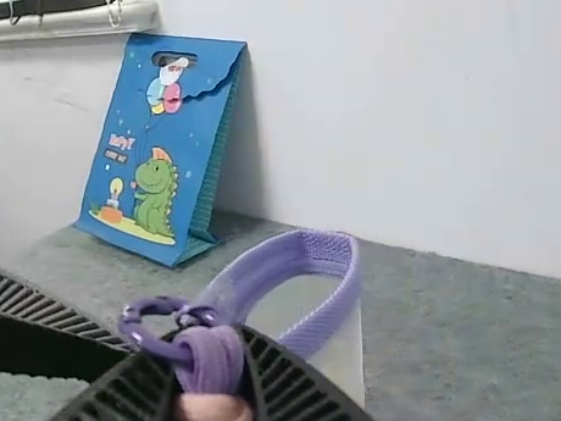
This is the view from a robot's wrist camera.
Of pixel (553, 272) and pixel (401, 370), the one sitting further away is pixel (553, 272).
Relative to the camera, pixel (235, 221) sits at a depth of 705 millimeters.
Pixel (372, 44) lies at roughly 530 millimeters from the camera.
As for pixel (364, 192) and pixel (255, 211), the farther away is pixel (255, 211).
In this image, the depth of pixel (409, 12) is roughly 500 millimeters.
